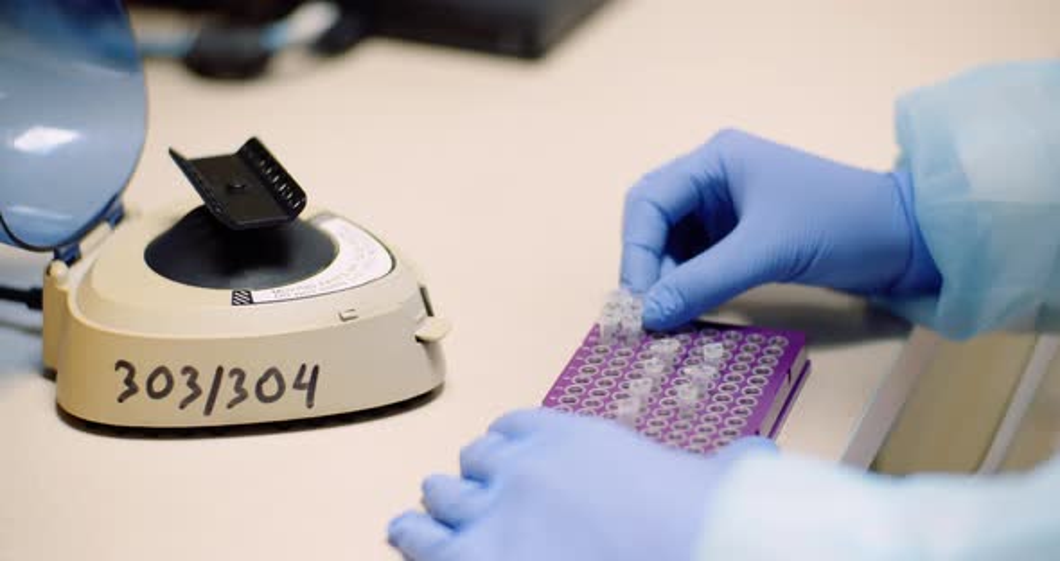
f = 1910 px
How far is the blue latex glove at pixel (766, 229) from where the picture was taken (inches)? 31.9 inches
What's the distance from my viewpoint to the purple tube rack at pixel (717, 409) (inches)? 28.9 inches
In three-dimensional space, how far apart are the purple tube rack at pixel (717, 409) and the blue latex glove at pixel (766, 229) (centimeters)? 10.8 centimeters
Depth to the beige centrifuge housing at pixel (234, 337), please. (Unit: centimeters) 71.9 centimeters
